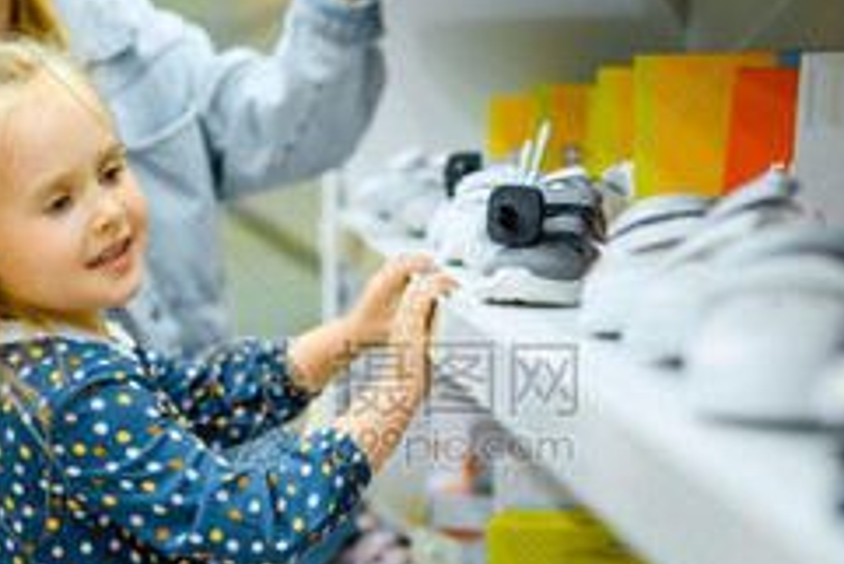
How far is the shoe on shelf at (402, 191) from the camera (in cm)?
192.5
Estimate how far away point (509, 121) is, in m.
2.02
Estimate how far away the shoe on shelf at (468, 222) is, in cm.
135.2
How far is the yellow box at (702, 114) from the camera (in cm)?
125.2
